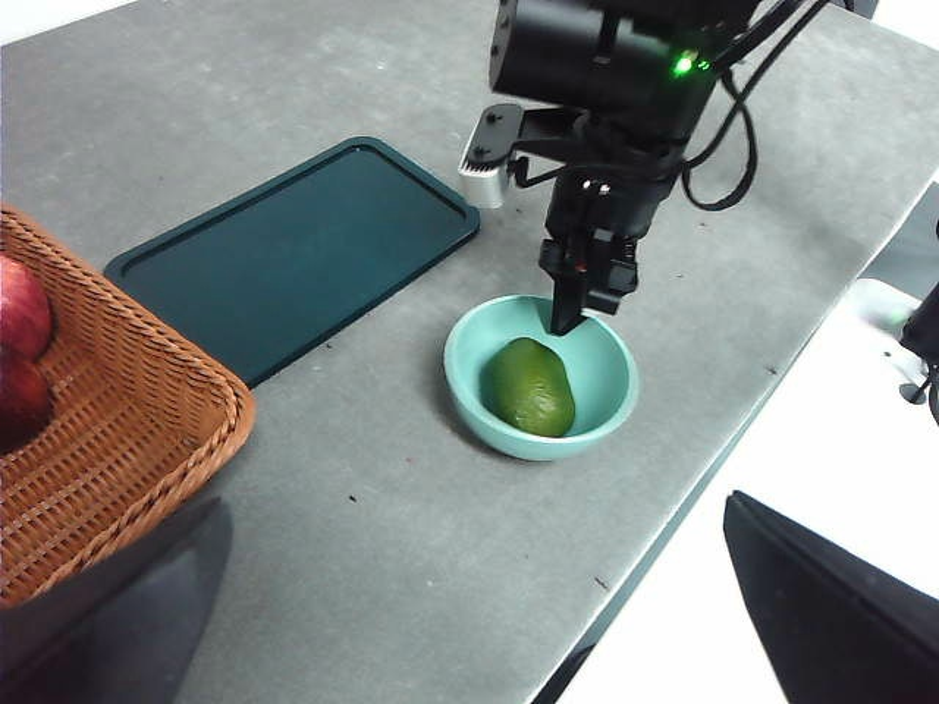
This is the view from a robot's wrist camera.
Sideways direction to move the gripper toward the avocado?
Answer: Right.
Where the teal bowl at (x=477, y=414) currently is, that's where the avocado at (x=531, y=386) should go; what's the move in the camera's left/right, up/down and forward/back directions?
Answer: Left: 3.4cm, down: 1.6cm and back: 1.4cm.
